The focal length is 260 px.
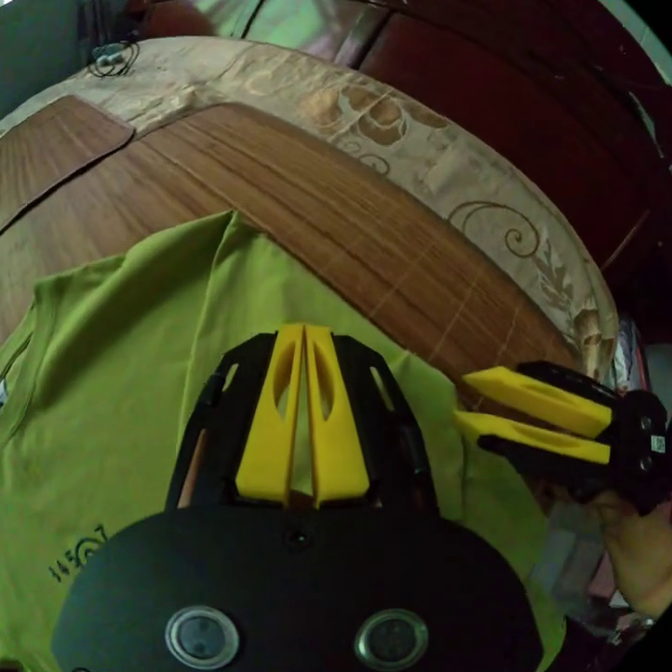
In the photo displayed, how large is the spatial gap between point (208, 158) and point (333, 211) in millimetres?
231

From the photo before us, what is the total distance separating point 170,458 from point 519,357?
0.47m

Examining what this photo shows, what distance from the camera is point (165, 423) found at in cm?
19.9

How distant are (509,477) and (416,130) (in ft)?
1.97

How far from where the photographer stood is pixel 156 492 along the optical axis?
17.3 cm

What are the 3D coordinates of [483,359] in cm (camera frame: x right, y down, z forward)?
(20.0, 3.1, 32.9)

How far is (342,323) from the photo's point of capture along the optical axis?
27.8cm

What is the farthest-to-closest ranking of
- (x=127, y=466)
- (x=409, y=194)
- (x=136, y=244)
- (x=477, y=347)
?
(x=409, y=194) → (x=477, y=347) → (x=136, y=244) → (x=127, y=466)

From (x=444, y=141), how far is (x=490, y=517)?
61.9cm

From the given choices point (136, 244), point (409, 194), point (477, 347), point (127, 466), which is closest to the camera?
point (127, 466)

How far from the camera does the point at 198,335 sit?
23.4 centimetres

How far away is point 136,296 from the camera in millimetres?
220

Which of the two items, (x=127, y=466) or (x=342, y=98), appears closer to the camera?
(x=127, y=466)

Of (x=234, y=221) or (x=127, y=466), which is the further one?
(x=234, y=221)

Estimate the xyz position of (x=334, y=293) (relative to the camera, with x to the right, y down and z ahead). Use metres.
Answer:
(-0.001, -0.045, 0.279)

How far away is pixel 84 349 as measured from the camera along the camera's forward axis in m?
0.19

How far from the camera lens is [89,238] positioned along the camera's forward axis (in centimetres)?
23.7

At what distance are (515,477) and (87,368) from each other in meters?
0.50

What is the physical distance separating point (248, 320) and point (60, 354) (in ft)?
0.68

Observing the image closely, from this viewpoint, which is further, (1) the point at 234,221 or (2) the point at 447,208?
(2) the point at 447,208

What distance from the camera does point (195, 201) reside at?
30.0cm

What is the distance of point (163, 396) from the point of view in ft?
0.68

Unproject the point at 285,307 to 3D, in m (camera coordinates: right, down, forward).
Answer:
(-0.052, -0.030, 0.268)
